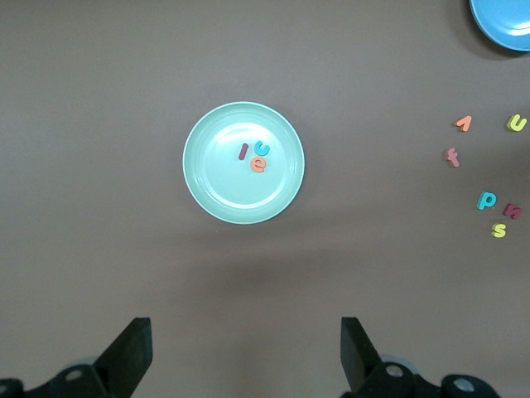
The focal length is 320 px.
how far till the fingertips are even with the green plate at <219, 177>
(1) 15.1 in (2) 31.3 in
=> 1
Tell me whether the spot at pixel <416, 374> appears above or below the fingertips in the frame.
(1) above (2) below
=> 2
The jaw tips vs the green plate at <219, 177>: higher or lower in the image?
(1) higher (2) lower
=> 2
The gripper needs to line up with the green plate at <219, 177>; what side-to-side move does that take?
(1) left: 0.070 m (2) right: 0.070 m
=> 1
